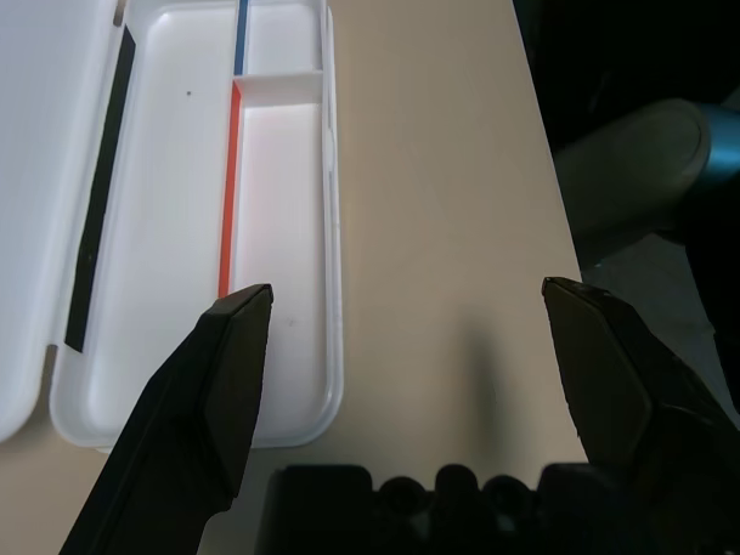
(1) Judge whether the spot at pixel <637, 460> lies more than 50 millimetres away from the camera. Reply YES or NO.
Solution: YES.
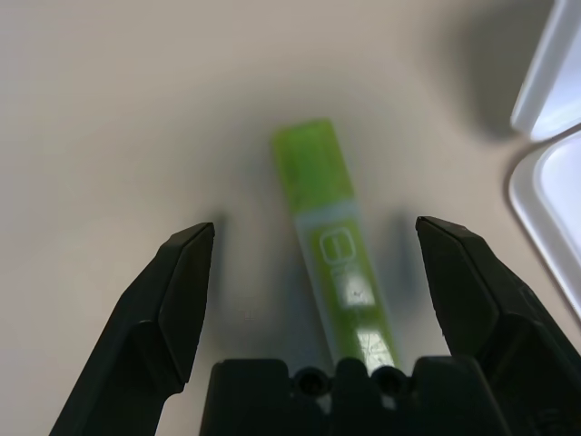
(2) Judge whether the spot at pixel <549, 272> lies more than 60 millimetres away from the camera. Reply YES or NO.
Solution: YES.
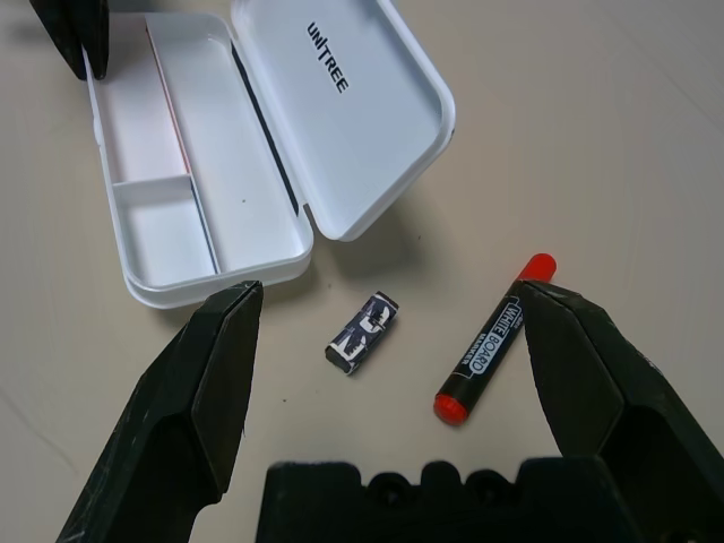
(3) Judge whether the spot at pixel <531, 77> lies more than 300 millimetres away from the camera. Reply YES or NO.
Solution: YES.
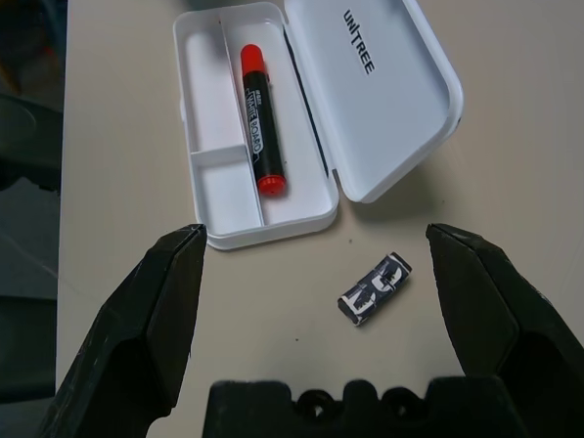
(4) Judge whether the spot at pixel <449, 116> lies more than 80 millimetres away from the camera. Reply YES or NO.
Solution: YES.
